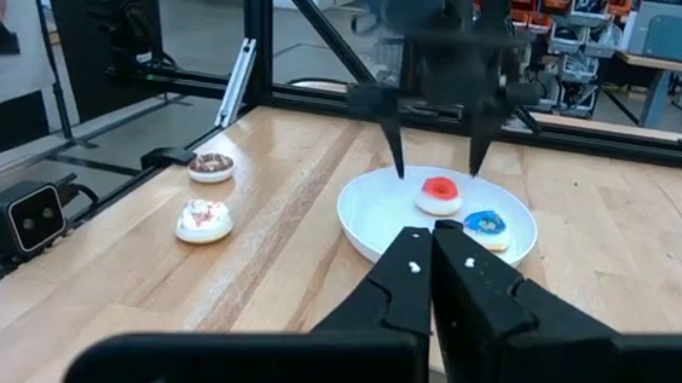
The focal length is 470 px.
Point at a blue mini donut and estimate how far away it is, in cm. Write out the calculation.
Pixel: (484, 221)
Opposite edges: (464, 222), (504, 222)
Size in the image = 504 - 464 = 40 px
Real size: about 3.9 cm
Depth = focal length * real size / size in the image = 470 * 3.9 / 40 = 45.8 cm
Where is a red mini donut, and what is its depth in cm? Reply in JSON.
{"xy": [440, 187], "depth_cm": 50.0}
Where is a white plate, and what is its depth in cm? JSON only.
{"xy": [376, 207], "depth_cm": 47.9}
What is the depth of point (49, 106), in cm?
237.1
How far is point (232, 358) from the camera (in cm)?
3.6
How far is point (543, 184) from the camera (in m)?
0.58
